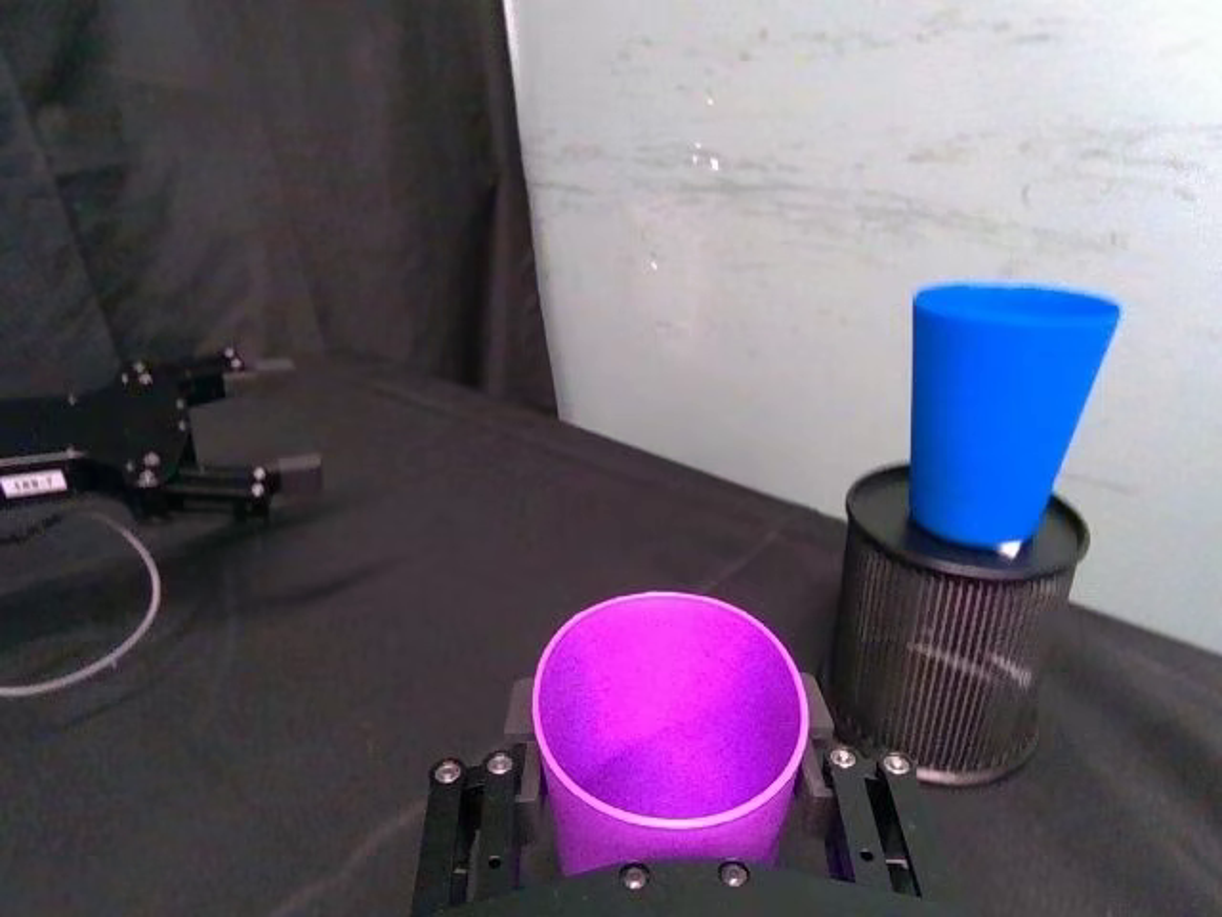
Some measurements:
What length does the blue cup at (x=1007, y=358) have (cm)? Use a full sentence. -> Tip to tip, the blue cup at (x=1007, y=358) measures about 9.3 centimeters.
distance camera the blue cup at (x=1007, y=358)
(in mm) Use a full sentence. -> The blue cup at (x=1007, y=358) lies at roughly 227 millimeters from the camera.
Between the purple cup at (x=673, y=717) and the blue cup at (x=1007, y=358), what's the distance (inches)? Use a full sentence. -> Measured point to point, the purple cup at (x=673, y=717) and the blue cup at (x=1007, y=358) are 5.9 inches apart.
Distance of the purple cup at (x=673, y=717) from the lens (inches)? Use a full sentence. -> The distance from the camera to the purple cup at (x=673, y=717) is 6.8 inches.
